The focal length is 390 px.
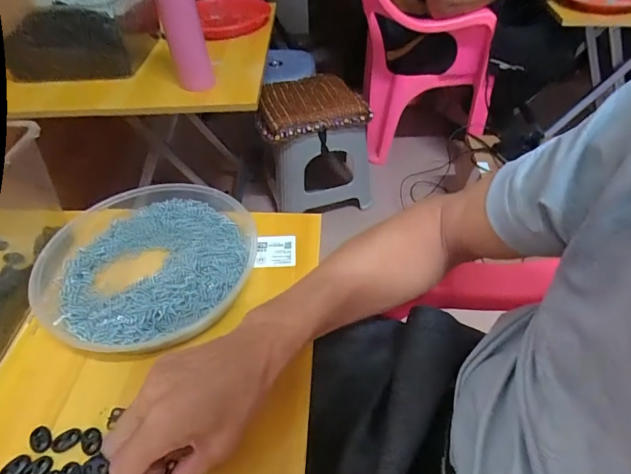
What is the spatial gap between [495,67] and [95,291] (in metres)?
1.210

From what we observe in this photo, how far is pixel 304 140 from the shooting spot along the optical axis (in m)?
1.028

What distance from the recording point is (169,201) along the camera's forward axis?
19.73 inches

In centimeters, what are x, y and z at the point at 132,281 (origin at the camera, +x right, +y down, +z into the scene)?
(-20.9, 5.1, 45.3)

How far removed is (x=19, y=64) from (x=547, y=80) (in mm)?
1494

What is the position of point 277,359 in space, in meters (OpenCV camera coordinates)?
(-0.029, 0.094, 0.302)

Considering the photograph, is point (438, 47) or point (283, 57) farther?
point (283, 57)

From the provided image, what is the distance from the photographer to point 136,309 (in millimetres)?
399

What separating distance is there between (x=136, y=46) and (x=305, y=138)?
45.1 cm

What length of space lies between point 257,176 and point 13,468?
109.1 cm

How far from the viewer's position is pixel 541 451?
23.7 cm

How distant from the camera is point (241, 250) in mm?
459

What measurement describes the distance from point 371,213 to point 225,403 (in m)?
1.041

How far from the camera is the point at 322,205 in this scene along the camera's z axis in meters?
1.208

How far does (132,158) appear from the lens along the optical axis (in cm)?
101.7

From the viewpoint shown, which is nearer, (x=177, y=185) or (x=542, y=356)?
(x=542, y=356)

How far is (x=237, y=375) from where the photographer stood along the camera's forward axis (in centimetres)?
28.7

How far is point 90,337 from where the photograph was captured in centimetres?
37.3

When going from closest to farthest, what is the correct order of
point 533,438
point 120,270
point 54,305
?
point 533,438 < point 54,305 < point 120,270

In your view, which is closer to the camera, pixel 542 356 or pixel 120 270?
pixel 542 356

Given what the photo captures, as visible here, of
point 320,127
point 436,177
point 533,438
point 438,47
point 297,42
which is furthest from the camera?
point 297,42

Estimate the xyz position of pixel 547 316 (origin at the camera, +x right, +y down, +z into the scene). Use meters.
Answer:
(0.165, 0.057, 0.281)

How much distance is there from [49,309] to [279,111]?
2.491 ft
